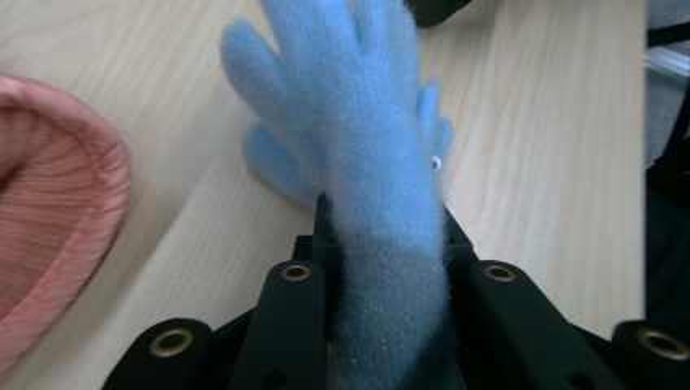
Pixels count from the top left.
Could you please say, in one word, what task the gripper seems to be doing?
Grasping

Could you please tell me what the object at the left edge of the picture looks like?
A pink fabric item with a shiny rim

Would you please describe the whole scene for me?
A black gripper is reaching over a pale wood-grain table, with fuzzy blue knitted material between its jaws. Part of a pink, ribbed fabric item with a shiny rim is visible at one side. Beyond the table's edge, there are dark objects and a patch of grey floor.

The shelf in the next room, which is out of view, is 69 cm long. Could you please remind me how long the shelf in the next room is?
69 cm

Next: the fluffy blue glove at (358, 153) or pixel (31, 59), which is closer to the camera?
the fluffy blue glove at (358, 153)

